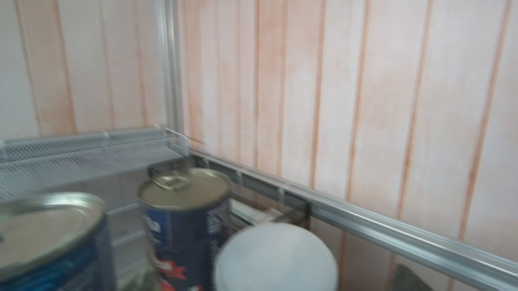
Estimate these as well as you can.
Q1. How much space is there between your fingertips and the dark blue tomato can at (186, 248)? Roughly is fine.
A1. 0.10 m

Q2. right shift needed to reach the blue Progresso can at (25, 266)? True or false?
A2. false

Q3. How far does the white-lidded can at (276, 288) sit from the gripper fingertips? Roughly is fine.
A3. 0.04 m

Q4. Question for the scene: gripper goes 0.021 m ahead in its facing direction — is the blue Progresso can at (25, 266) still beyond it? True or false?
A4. false

